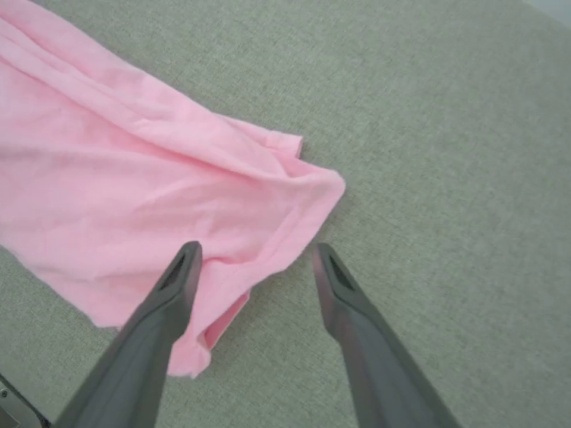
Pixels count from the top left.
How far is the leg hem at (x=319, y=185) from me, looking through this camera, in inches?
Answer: About 6.9in.
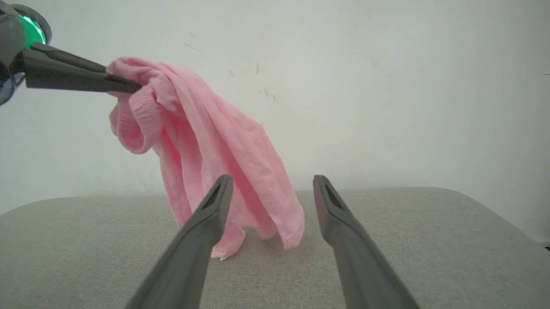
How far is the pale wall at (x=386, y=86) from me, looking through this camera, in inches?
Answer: About 18.9in.
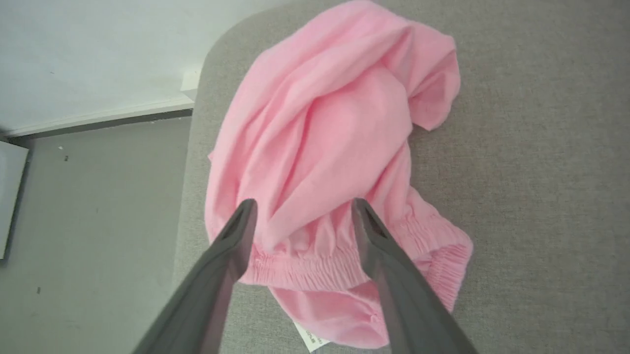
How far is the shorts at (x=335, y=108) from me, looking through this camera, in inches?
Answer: About 5.3in.
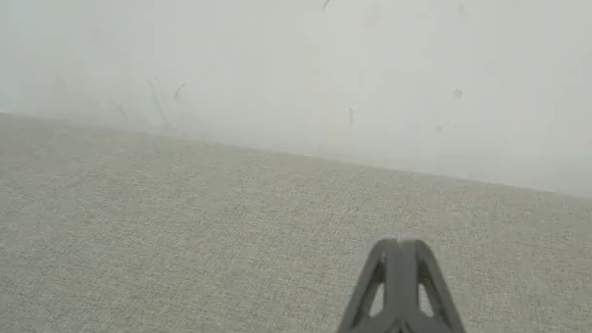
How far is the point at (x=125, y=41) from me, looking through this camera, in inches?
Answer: About 26.0in.
